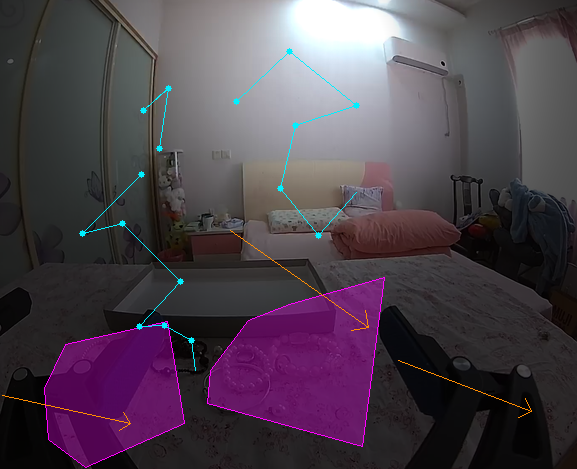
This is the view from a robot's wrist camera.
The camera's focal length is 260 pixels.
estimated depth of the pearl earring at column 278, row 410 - 19cm.
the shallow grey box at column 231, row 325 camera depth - 30cm.
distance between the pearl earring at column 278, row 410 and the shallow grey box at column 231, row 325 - 13cm.
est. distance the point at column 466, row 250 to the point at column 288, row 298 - 227cm.
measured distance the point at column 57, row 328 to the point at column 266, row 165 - 219cm.
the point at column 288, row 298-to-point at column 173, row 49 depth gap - 153cm.
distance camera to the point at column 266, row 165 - 230cm.
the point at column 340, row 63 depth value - 220cm.
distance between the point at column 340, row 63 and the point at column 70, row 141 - 246cm.
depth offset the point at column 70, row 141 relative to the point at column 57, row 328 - 71cm.
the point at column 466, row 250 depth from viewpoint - 198cm.
